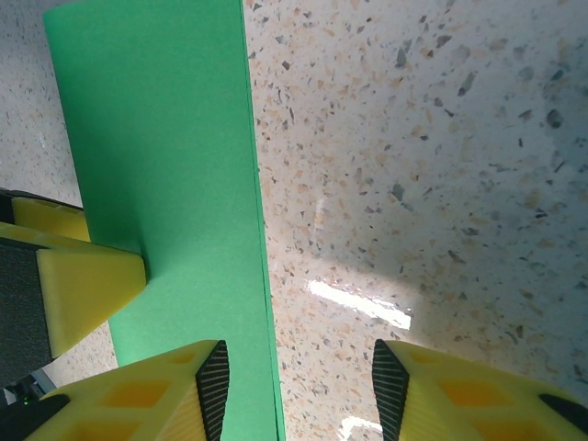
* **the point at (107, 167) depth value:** 15.0 cm.
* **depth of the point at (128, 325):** 16.8 cm.
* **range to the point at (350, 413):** 12.1 cm.
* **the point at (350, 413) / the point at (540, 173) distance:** 9.5 cm.
